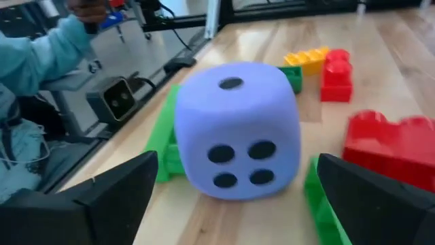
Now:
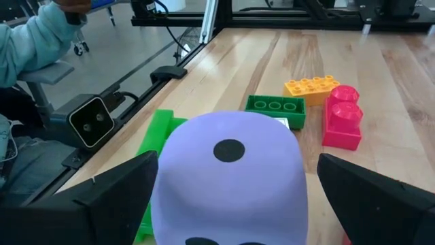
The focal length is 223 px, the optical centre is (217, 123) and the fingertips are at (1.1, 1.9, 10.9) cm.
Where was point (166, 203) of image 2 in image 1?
[187, 123]
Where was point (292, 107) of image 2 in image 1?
[291, 74]
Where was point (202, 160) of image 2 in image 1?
[211, 91]
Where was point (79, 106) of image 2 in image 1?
[108, 86]
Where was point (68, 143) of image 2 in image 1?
[101, 120]
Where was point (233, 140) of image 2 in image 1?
[234, 77]
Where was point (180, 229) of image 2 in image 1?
[201, 139]
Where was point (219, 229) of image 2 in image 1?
[231, 133]
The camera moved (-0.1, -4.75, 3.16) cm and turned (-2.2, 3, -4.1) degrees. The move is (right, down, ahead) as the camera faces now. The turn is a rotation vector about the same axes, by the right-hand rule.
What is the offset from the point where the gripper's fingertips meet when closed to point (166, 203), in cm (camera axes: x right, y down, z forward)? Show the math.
In image 1: (187, 123)
Lens distortion: small
Corrected for the turn = (187, 123) rotated by (2.2, -3, 4.1) degrees = (175, 112)
Shift in y = 112 − 203 = -91 px
Pixels from centre = 112 − 123 = -11 px
Depth = (focal length × move down − pixels from centre × move ahead) / shift = (223 × (-4.75) − (-11) × 3.16) / (-91) = (-1059.25 − (-34.76)) / (-91) = -1024.49 / (-91) = 11.3 cm
Right of the camera = (x − centre x) × depth / focal length = (166 − 217) × 11.3 / 223 = -2.6 cm
Down from the camera = (y − centre y) × depth / focal length = (203 − 123) × 11.3 / 223 = 4.1 cm
Offset = (right, down, depth) − fingertips = (-2.6, 4.1, 11.3) − (1.1, 1.9, 10.9) = (-3.7, 2.2, 0.4) cm
Would closing now pinch that exact spot? no
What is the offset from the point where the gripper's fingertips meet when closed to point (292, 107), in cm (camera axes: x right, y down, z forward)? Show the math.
In image 1: (291, 74)
Lens distortion: small
Corrected for the turn = (291, 74) rotated by (2.2, -3, 4.1) degrees = (282, 71)
Shift in y = 71 − 107 = -36 px
Pixels from centre = 71 − 123 = -52 px
Depth = (focal length × move down − pixels from centre × move ahead) / shift = (223 × (-4.75) − (-52) × 3.16) / (-36) = (-1059.25 − (-164.32)) / (-36) = -894.93 / (-36) = 24.9 cm
Right of the camera = (x − centre x) × depth / focal length = (292 − 217) × 24.9 / 223 = 8.4 cm
Down from the camera = (y − centre y) × depth / focal length = (107 − 123) × 24.9 / 223 = -1.8 cm
Offset = (right, down, depth) − fingertips = (8.4, -1.8, 24.9) − (1.1, 1.9, 10.9) = (7.3, -3.7, 14.0) cm
Would closing now pinch that exact spot? no
